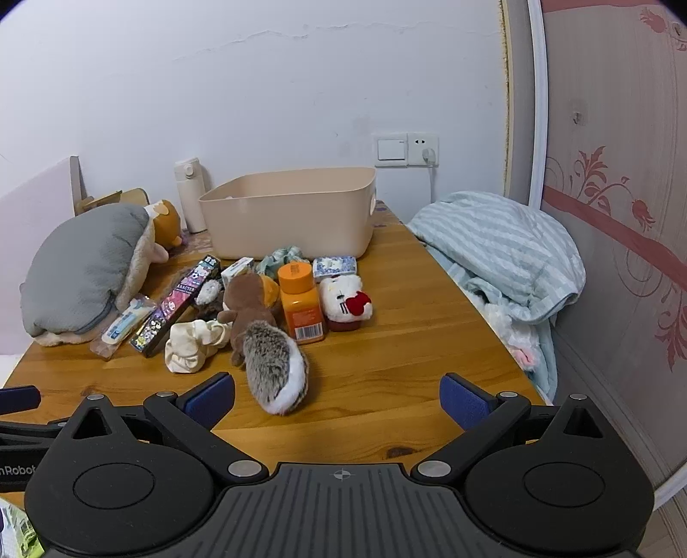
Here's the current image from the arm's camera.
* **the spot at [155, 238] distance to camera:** 0.58 m
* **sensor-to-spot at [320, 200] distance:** 0.44 m
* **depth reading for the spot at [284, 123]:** 0.67 m
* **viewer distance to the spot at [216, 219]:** 0.50 m
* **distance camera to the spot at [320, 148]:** 0.72 m
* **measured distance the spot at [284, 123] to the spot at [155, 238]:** 0.40 m
